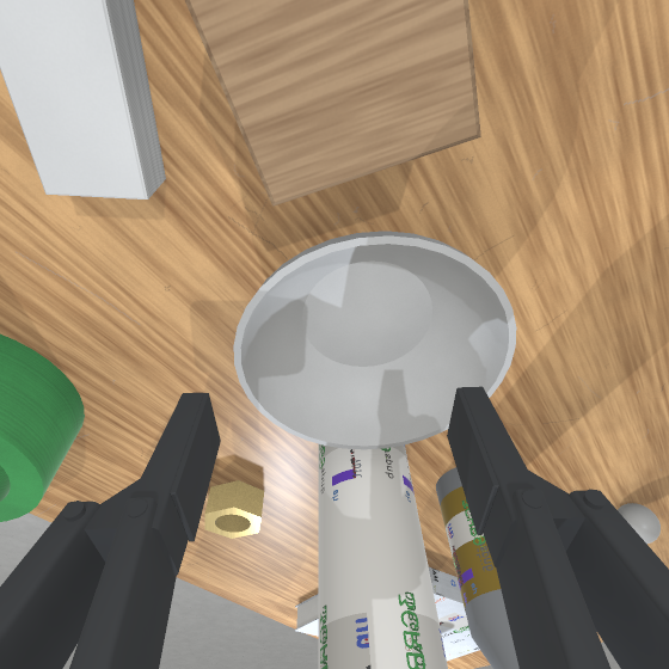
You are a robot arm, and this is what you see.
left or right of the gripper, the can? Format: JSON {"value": "right"}
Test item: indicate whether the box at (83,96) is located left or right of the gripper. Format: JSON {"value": "left"}
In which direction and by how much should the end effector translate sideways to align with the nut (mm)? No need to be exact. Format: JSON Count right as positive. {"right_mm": -66}
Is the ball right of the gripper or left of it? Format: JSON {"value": "right"}
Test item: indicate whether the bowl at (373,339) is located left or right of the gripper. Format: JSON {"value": "right"}
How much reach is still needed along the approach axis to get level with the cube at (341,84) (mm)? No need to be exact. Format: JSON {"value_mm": 12}
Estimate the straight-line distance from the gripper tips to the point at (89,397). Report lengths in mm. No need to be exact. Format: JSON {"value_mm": 172}
